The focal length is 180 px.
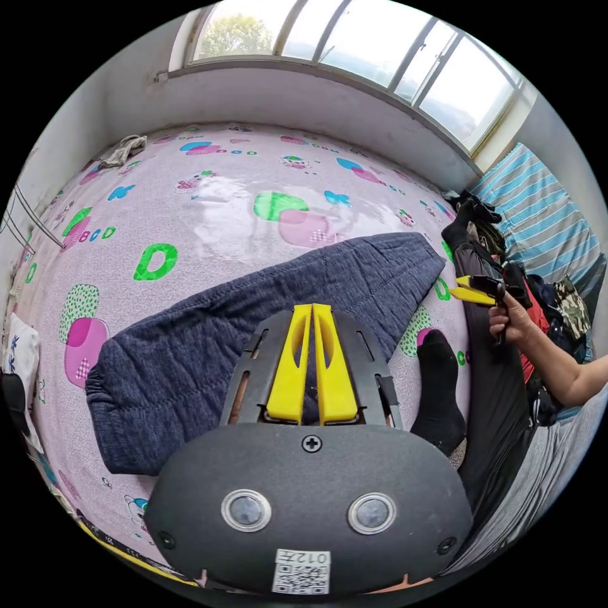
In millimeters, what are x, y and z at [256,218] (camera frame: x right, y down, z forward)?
(-111, -199, 355)

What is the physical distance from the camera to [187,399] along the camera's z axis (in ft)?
0.523

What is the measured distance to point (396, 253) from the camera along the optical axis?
1.187ft

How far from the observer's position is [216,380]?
177 millimetres

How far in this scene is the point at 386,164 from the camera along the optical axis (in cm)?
87.4

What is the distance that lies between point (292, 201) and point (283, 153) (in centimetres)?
37.9

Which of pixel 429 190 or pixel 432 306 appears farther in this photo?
pixel 429 190

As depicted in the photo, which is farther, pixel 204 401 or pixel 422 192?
pixel 422 192

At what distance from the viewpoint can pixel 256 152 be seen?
1.700 feet

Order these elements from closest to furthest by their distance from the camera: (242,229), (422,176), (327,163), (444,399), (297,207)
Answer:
(444,399) → (242,229) → (297,207) → (327,163) → (422,176)

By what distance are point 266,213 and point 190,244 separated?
0.601 feet

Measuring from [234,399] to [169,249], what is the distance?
34.8 centimetres

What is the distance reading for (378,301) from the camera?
283mm

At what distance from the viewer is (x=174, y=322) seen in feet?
0.612

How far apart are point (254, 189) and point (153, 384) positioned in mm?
482

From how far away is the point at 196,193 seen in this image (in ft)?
1.150

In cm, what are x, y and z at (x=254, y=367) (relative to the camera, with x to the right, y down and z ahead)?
(-2.5, 2.7, 7.8)

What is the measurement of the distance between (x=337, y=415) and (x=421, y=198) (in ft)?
3.777

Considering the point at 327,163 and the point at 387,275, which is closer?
the point at 387,275

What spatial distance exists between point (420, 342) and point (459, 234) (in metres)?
0.577

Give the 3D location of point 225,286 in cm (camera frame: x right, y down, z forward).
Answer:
(-11.0, -3.1, 22.4)

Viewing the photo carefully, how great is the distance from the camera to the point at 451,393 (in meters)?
0.222

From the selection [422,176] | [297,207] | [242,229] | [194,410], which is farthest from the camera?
[422,176]
